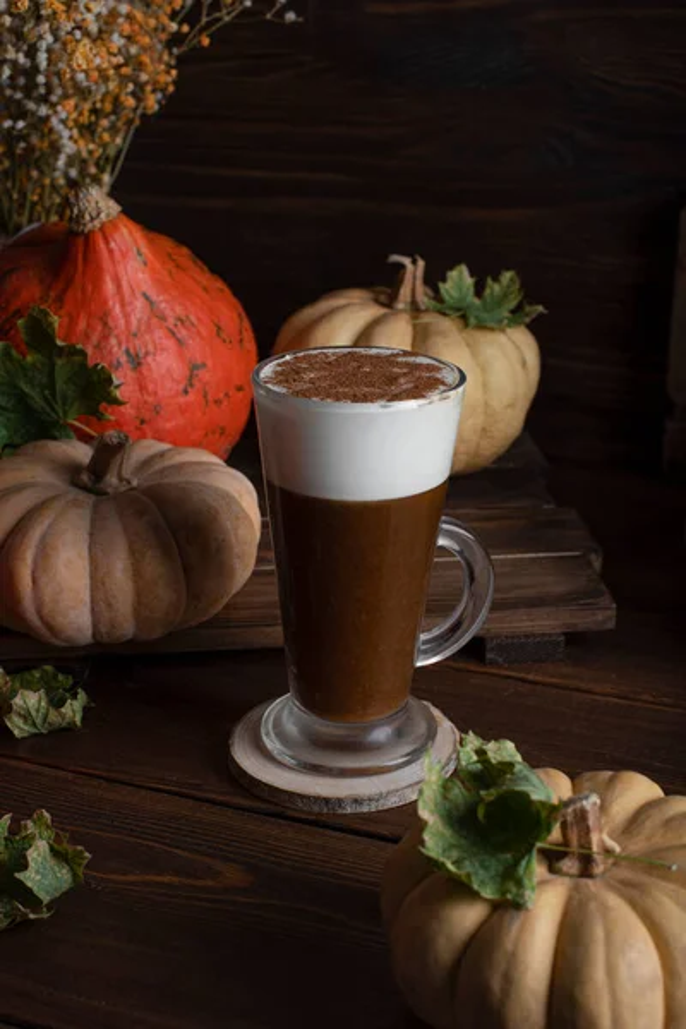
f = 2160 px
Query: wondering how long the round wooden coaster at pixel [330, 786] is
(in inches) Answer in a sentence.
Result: Judging from the image, the round wooden coaster at pixel [330, 786] is about 3 in long.
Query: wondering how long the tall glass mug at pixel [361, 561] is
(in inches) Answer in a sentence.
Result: Judging from the image, the tall glass mug at pixel [361, 561] is about 6 in long.
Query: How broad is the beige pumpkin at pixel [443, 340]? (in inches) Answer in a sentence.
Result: Edge to edge, the beige pumpkin at pixel [443, 340] spans 4 in.
